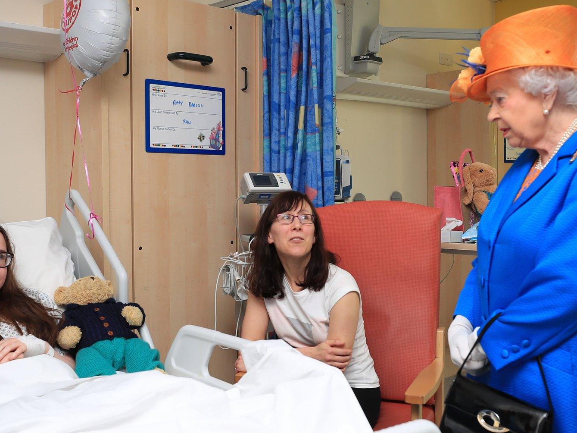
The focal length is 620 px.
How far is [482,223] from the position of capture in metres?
1.55

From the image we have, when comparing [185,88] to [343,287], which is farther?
[185,88]

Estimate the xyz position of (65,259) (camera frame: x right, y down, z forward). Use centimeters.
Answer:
(-84, 16, 227)

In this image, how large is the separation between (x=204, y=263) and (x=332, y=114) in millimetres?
906

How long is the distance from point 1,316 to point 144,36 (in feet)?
4.47

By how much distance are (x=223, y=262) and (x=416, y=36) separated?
1865 mm

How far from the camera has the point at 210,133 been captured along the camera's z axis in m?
2.89

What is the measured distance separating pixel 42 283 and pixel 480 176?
6.84ft

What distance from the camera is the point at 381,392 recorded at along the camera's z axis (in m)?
2.19

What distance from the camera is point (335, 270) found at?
210 centimetres

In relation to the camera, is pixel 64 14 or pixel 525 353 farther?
pixel 64 14

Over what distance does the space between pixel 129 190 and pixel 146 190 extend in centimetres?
8

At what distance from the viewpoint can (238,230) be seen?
3.00 metres

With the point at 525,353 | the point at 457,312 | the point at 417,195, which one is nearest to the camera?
the point at 525,353

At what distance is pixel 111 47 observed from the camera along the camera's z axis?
2.21m

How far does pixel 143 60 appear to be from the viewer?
103 inches

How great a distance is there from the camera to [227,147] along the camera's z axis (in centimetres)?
297

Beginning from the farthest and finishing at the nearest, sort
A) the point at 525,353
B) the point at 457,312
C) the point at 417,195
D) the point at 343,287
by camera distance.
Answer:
the point at 417,195 → the point at 343,287 → the point at 457,312 → the point at 525,353

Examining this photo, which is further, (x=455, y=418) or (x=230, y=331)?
(x=230, y=331)

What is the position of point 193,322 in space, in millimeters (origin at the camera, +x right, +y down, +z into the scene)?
(-443, 495, 2846)

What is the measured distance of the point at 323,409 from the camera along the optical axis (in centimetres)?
125

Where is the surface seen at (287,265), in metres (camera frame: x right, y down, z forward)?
(-0.01, 0.17, 2.12)

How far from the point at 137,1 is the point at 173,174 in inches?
29.7
